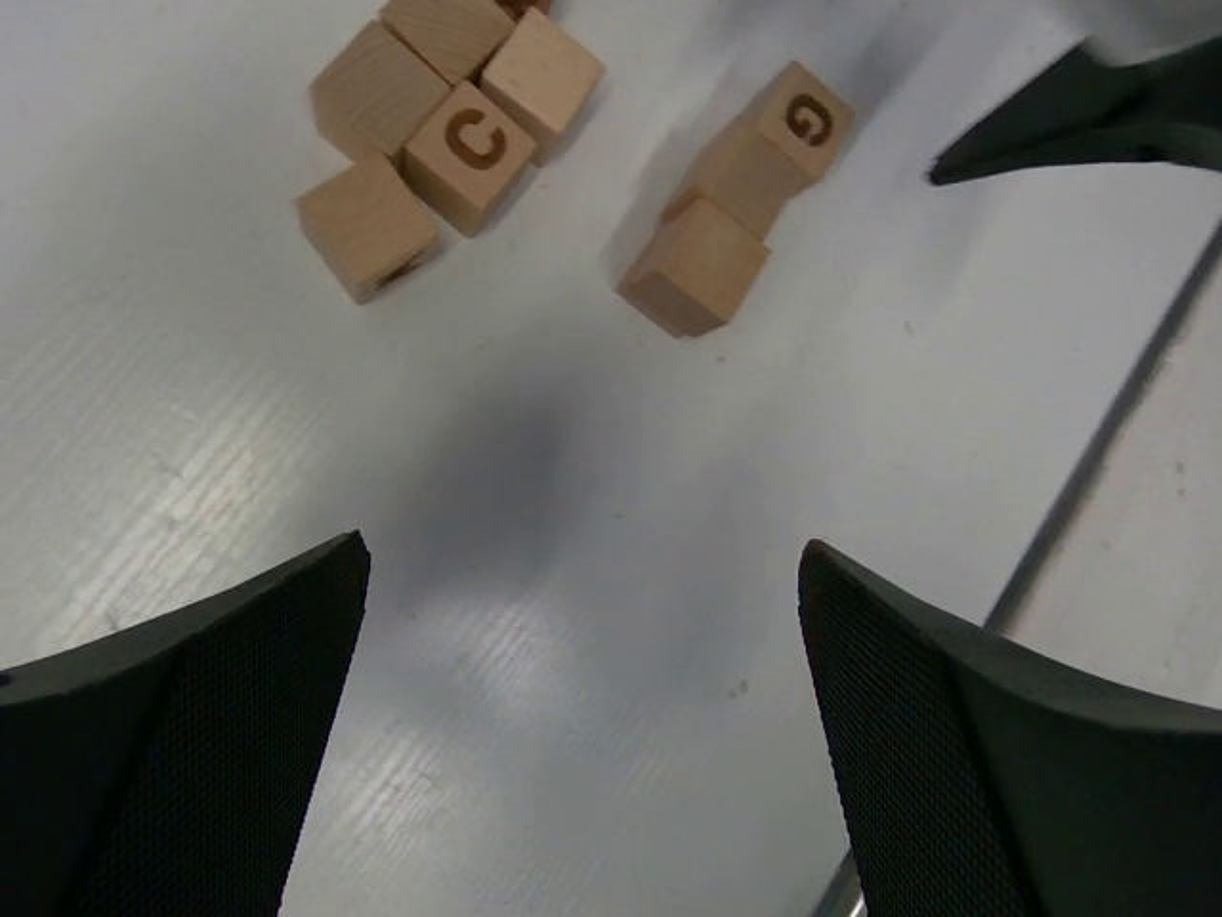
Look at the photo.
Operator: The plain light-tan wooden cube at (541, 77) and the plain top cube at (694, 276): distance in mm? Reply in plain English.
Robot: A string stretched from the plain light-tan wooden cube at (541, 77) to the plain top cube at (694, 276) would measure 79 mm.
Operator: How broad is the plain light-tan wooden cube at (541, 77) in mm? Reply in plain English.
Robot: The span of the plain light-tan wooden cube at (541, 77) from edge to edge is 30 mm.
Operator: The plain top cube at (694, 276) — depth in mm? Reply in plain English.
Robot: The range from the camera to the plain top cube at (694, 276) is 234 mm.
